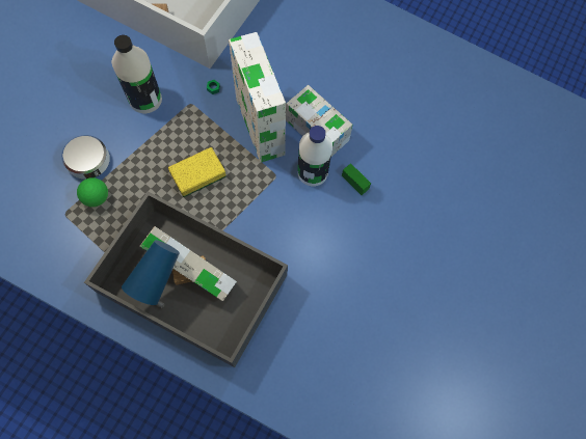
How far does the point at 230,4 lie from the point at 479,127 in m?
0.59

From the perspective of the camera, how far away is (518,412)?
1.15 meters

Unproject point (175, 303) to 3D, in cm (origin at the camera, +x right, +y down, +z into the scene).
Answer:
(-22.1, 15.9, 120.9)

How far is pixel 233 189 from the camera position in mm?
1290

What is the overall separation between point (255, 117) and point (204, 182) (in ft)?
0.63

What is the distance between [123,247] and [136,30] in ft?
1.67

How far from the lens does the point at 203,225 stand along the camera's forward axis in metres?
1.20

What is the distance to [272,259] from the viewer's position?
1165 millimetres

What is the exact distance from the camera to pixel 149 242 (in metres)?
1.14

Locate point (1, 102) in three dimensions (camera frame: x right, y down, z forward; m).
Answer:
(-0.598, -0.243, 1.345)

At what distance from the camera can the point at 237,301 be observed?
1212mm

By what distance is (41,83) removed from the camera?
4.466 ft

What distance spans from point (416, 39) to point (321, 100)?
12.47 inches

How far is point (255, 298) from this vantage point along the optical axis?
3.983 ft

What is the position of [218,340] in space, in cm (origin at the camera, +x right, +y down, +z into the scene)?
(-13.7, 22.6, 118.7)

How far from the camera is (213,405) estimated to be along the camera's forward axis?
6.228ft
